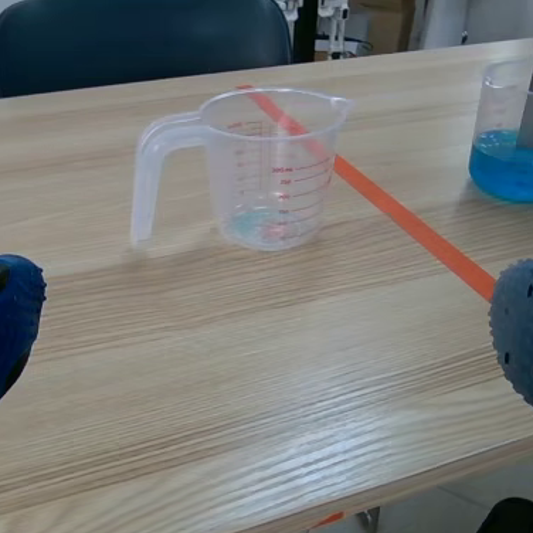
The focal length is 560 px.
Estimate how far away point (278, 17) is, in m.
0.823
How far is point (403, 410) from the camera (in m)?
0.264
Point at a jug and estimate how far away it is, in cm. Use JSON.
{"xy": [268, 139], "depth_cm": 31.6}
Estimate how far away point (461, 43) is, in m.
2.476
